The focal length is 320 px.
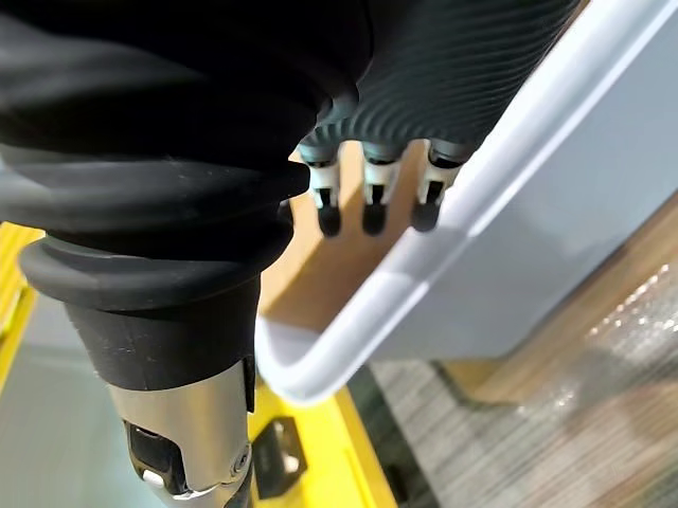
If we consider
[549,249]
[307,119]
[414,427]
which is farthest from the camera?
[414,427]

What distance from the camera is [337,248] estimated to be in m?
0.274

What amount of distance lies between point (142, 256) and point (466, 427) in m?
0.674

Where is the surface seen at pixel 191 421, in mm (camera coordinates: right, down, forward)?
(-35, 38, 79)

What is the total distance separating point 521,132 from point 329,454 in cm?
55.5

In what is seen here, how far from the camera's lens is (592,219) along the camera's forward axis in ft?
1.110

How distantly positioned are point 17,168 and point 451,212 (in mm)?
201

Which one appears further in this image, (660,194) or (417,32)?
(660,194)

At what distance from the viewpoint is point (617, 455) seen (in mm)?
441

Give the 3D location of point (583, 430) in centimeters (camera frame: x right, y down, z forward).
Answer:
(36.9, 24.0, 47.5)

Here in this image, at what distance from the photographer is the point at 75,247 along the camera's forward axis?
55 millimetres

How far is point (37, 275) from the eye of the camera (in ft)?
0.182

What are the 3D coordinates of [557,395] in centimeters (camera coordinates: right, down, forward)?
(35.3, 20.0, 50.6)

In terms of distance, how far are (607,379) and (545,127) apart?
464 mm

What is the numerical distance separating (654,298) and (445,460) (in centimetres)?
42.8

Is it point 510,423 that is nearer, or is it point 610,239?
point 610,239

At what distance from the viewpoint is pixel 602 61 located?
0.558ft

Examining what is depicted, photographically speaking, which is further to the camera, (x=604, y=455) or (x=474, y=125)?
(x=604, y=455)

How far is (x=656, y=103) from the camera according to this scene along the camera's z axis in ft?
0.815

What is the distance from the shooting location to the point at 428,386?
0.664 m

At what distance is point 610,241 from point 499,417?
0.335 m

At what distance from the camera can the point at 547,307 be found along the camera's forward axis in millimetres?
458

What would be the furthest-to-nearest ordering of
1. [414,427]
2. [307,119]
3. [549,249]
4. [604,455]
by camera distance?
[414,427], [604,455], [549,249], [307,119]
